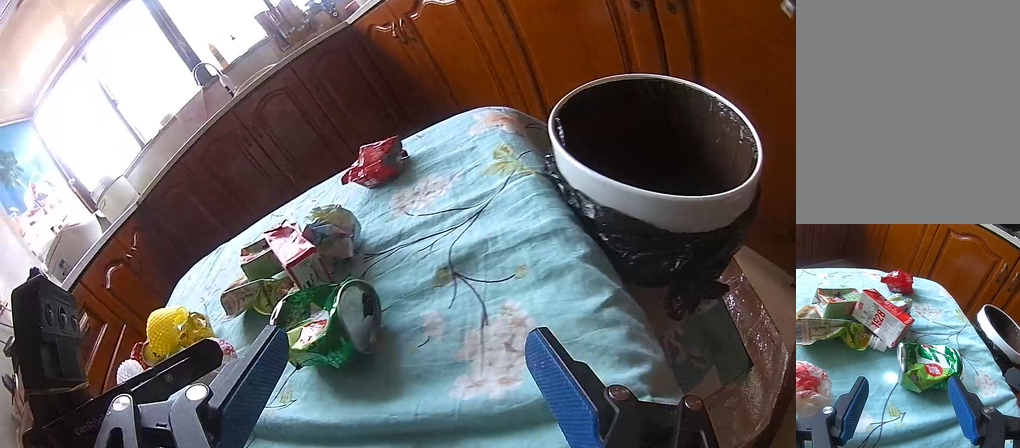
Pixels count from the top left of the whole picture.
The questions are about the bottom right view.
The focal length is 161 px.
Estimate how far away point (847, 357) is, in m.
0.22
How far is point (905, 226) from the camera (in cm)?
84.2
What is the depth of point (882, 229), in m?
0.96
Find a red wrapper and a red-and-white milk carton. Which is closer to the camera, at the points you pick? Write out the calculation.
Red wrapper: at (897, 281), depth: about 35.5 cm
Red-and-white milk carton: at (881, 316), depth: about 23.0 cm
Depths: 23.0 < 35.5
Closer: red-and-white milk carton
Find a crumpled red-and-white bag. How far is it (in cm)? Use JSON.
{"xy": [804, 388], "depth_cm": 12.4}
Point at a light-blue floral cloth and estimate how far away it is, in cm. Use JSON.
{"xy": [860, 363], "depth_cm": 22.5}
